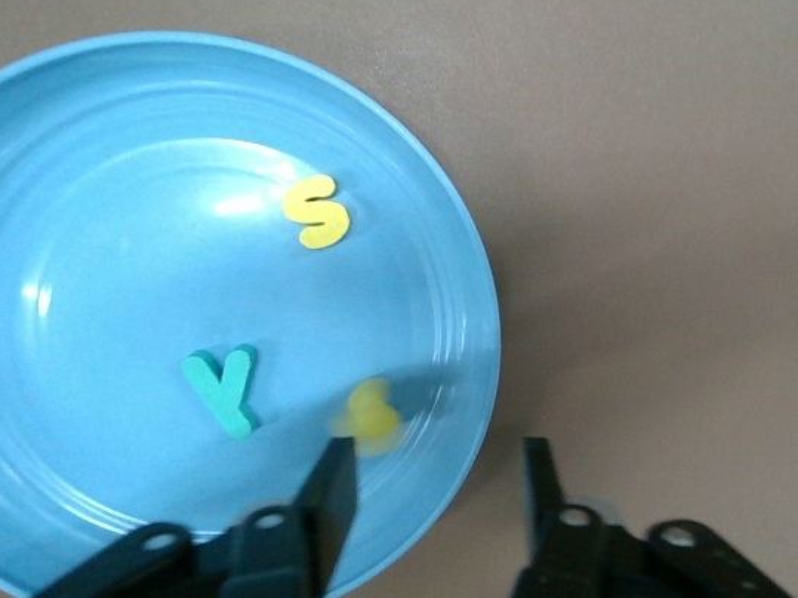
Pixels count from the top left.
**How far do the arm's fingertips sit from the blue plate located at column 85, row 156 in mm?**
151 millimetres

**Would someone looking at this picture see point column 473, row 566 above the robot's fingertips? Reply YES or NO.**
NO

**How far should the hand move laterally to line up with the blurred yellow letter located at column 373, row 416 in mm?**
Left by 26 millimetres

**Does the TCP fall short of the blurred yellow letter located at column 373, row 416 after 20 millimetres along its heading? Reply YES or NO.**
YES

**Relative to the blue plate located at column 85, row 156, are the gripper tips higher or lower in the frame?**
Lower

